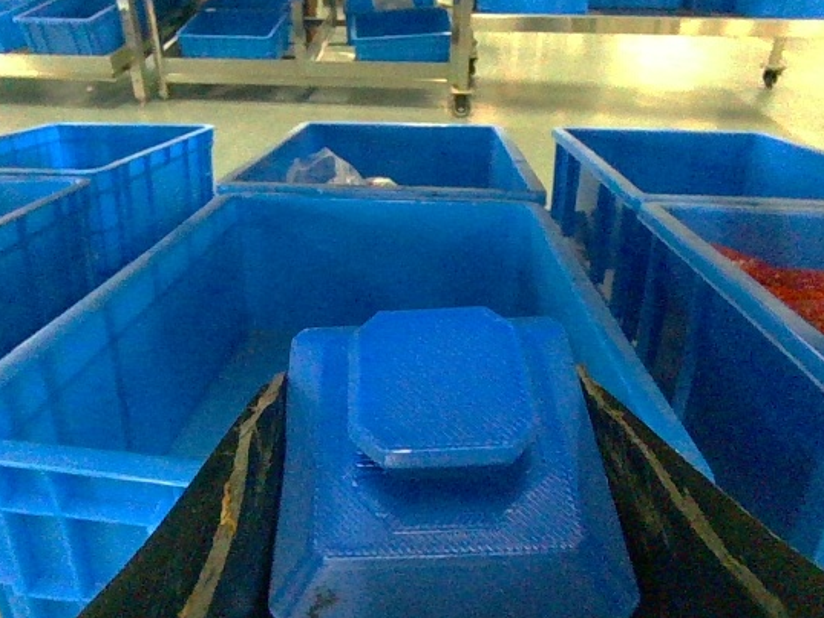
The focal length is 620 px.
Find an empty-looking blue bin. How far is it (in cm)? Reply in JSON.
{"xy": [443, 461], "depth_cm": 6.5}
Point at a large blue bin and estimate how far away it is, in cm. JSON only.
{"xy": [117, 401], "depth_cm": 40.1}
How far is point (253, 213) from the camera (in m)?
0.644
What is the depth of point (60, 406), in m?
0.341
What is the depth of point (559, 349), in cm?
8.7
